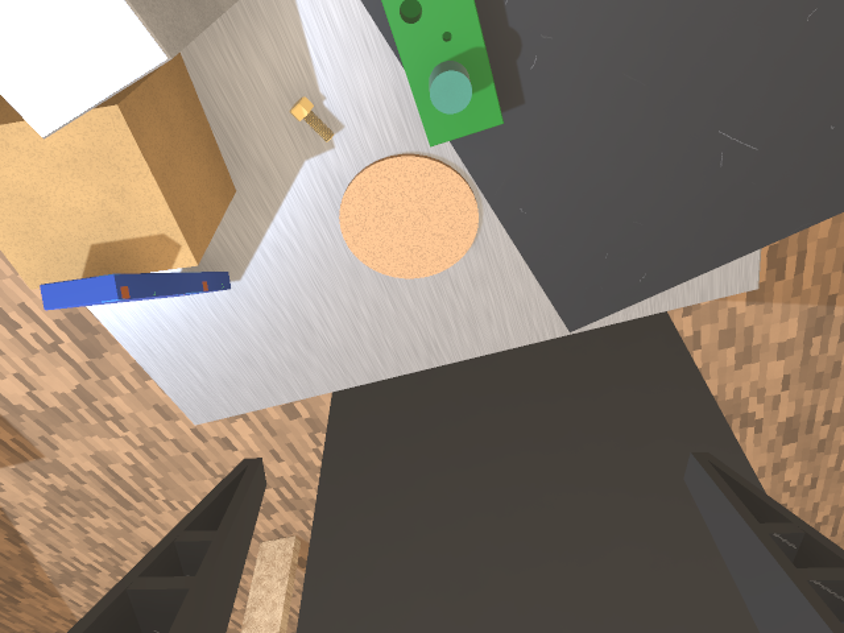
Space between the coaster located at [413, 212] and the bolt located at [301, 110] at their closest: 30 millimeters
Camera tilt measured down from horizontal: 50 degrees
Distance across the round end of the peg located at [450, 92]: 23 millimeters
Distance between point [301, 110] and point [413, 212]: 100 millimeters
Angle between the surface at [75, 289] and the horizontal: 35 degrees
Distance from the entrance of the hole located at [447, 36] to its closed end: 5 millimeters
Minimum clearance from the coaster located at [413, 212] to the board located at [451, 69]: 13 millimeters
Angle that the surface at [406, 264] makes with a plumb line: 90 degrees
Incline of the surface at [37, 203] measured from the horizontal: 0 degrees
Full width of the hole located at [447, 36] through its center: 5 millimeters
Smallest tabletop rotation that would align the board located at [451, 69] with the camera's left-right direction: 72 degrees
